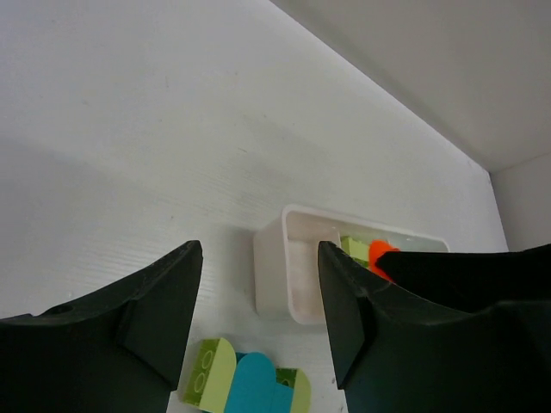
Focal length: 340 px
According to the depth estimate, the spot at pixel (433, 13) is 50.8 centimetres from the camera.
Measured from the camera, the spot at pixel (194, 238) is 29.1 centimetres away.
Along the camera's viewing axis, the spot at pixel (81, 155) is 25.7 centimetres out.
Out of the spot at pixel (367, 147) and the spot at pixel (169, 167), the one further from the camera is the spot at pixel (367, 147).
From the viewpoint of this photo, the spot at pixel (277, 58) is 45.2 centimetres away.
